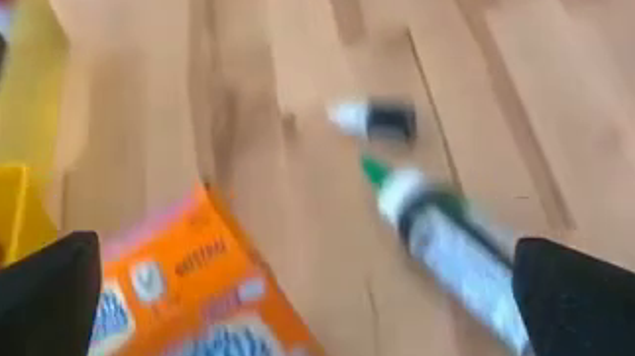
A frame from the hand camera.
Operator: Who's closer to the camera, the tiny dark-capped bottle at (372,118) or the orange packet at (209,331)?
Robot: The orange packet
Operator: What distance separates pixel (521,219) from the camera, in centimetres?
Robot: ~31.9 centimetres
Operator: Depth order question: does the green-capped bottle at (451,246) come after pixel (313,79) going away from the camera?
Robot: No
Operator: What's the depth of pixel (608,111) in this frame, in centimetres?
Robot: ~34.0 centimetres
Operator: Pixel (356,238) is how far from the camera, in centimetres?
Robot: ~33.0 centimetres
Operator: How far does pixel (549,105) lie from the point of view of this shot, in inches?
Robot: ~13.8 inches
